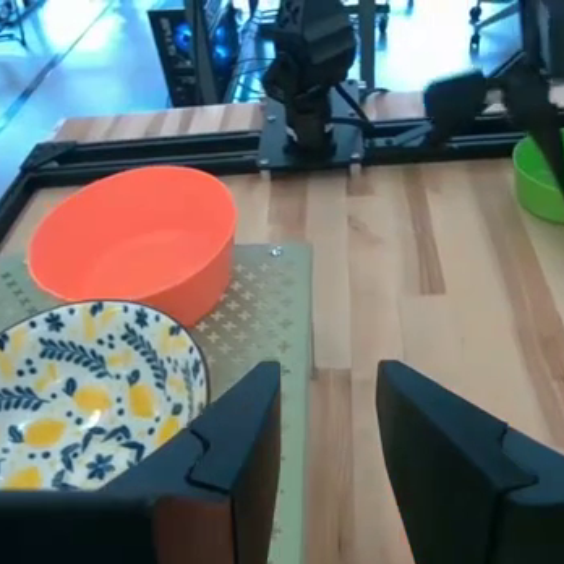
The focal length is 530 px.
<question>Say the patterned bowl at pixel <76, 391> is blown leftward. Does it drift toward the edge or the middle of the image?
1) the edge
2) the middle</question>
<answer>1) the edge</answer>
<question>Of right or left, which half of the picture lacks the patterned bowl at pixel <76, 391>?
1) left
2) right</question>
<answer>2) right</answer>
